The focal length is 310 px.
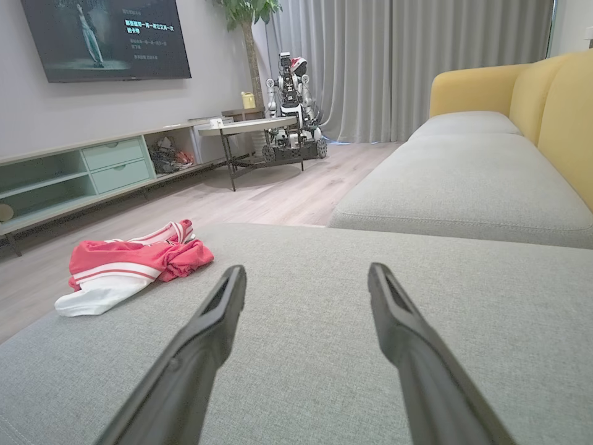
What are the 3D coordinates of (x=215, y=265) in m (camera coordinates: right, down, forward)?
(-0.124, 0.066, 0.468)

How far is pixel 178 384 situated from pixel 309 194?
208.1 centimetres

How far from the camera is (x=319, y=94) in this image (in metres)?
4.10

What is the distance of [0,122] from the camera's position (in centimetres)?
183.1

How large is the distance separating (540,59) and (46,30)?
4065mm

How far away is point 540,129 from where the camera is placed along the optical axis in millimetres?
1351

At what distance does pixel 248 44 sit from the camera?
11.555 feet

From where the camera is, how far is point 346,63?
3.82 meters

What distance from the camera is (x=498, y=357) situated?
0.24m

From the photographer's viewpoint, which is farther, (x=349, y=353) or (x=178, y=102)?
(x=178, y=102)

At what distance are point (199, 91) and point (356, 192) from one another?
9.405ft

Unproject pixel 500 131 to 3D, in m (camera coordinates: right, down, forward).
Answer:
(1.012, -0.450, 1.516)

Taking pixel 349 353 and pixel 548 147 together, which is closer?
pixel 349 353

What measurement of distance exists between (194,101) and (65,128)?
1265 mm

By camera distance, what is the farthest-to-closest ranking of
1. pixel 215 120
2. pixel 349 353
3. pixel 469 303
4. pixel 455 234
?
pixel 215 120 > pixel 455 234 > pixel 469 303 > pixel 349 353

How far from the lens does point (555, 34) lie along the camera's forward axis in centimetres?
260.1

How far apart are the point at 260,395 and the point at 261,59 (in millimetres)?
4244

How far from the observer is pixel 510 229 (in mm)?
584

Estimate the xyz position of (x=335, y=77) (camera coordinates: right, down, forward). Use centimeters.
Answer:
(48.5, -180.5, 394.0)

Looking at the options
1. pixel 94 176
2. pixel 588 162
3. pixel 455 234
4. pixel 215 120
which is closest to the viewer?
pixel 455 234

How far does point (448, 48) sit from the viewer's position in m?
3.28

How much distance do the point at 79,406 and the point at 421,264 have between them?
407 mm

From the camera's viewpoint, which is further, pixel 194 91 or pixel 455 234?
pixel 194 91
